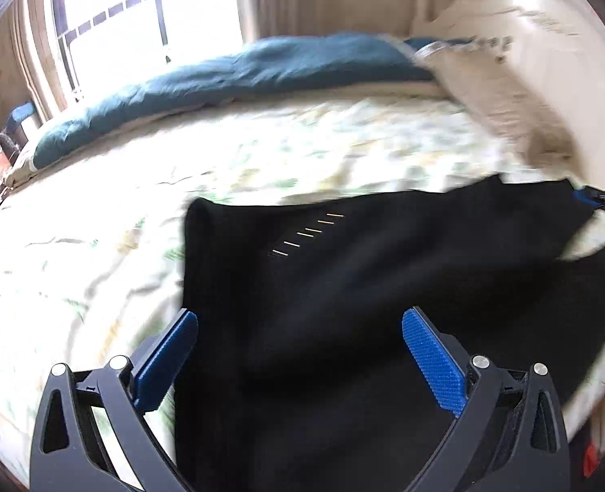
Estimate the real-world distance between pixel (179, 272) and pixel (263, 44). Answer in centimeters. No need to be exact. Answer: about 70 cm
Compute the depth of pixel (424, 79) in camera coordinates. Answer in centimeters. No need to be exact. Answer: about 53 cm
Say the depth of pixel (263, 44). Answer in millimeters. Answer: about 554 mm
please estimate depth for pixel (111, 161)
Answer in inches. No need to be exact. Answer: about 16 in
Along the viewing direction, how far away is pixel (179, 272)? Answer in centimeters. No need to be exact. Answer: about 24 cm
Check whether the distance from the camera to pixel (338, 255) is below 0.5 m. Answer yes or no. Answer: yes
